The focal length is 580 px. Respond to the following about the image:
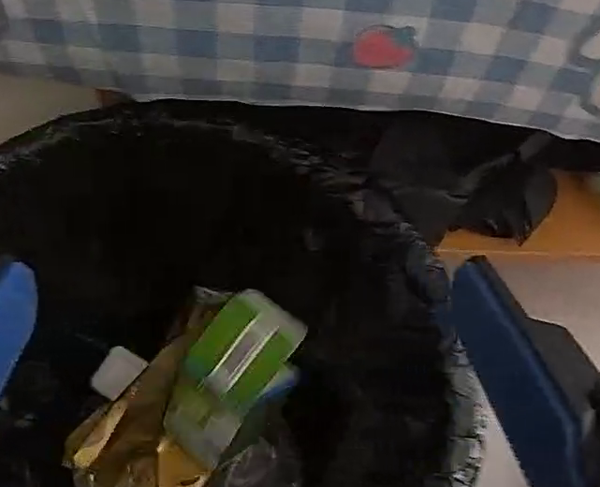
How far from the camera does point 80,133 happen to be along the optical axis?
27.1 cm

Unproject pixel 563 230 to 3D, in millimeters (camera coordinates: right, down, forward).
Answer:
(186, -1, 379)

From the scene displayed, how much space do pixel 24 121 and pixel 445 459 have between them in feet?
0.931

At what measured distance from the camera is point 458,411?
22.7 cm

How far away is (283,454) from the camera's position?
40.3 centimetres

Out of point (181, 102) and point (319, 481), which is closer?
point (181, 102)

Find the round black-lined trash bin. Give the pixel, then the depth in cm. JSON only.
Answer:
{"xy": [420, 250], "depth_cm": 25.3}

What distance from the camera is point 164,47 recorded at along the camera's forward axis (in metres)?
0.204

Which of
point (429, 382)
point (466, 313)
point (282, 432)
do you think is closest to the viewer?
point (466, 313)

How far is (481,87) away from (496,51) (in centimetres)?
2.2

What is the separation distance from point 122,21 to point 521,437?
0.184 metres

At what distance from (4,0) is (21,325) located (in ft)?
0.473

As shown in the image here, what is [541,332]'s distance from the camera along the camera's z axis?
0.093 m

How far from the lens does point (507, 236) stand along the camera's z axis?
1.205 ft

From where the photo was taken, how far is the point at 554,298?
525 mm

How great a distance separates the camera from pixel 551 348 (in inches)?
3.50

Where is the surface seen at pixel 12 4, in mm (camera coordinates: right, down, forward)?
(-108, -86, 183)
